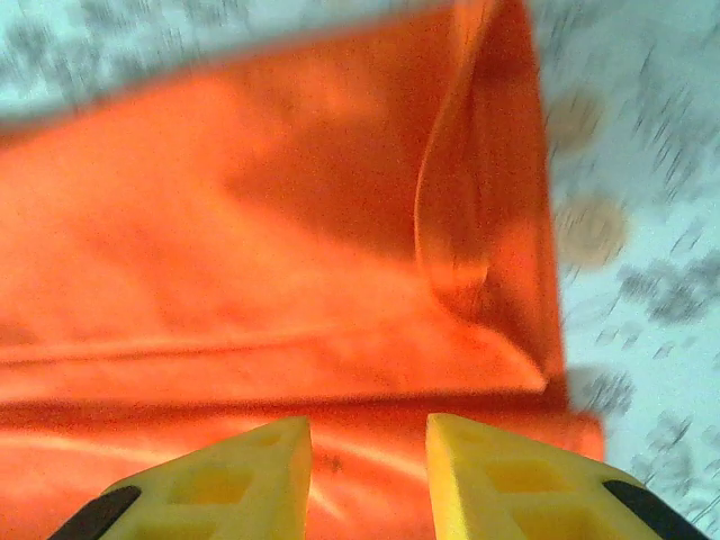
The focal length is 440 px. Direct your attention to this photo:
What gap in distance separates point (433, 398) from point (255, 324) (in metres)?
0.073

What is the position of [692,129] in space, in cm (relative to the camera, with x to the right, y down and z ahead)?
(11.1, -4.7, 14.6)

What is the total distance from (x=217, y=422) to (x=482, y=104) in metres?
0.153

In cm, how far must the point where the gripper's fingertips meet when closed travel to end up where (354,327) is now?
7.5

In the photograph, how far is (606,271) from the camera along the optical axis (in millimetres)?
158

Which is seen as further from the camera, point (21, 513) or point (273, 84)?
point (21, 513)

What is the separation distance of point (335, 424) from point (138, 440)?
7.9 cm

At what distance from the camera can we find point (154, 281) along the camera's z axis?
0.168 metres

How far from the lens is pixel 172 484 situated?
0.064 m

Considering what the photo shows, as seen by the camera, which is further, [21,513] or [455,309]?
[21,513]

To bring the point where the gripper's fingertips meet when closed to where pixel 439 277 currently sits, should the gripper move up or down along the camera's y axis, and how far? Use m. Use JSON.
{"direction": "up", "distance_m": 0.033}

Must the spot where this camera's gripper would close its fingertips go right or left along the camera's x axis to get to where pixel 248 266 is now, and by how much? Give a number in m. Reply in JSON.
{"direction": "left", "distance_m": 0.044}

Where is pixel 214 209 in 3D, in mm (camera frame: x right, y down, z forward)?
(-54, -22, 159)

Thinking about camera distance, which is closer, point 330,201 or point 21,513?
point 330,201

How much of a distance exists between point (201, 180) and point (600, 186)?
5.54 inches

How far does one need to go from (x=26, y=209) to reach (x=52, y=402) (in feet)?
0.263

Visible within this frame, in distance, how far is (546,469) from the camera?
69 millimetres

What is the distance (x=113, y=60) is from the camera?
6.33 inches

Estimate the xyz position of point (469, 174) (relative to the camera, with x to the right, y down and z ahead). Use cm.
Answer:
(3.7, -3.3, 15.4)

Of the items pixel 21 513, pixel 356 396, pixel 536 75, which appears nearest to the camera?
pixel 536 75

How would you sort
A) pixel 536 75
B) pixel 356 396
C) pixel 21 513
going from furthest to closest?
pixel 21 513
pixel 356 396
pixel 536 75

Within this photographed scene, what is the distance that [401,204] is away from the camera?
0.153 m

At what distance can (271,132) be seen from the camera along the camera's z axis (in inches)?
6.01

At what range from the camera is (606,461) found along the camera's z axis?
6.77 inches

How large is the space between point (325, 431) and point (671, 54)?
0.178m

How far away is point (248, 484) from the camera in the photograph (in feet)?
0.226

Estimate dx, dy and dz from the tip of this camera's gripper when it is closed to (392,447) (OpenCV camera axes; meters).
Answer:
(0.010, 0.032, 0.074)
